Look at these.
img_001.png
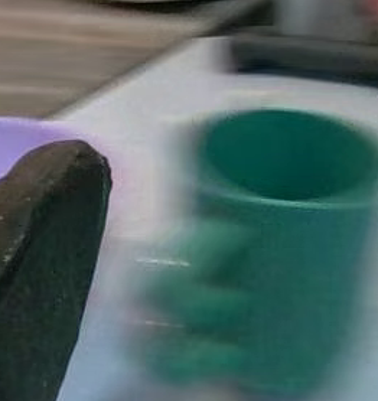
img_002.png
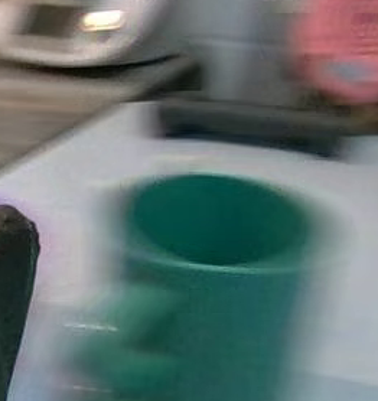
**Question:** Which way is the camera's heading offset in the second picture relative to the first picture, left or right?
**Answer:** Right.

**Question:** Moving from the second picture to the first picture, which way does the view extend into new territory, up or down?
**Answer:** Down.

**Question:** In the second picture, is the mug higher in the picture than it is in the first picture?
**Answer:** No.

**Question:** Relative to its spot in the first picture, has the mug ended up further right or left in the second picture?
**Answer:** Left.

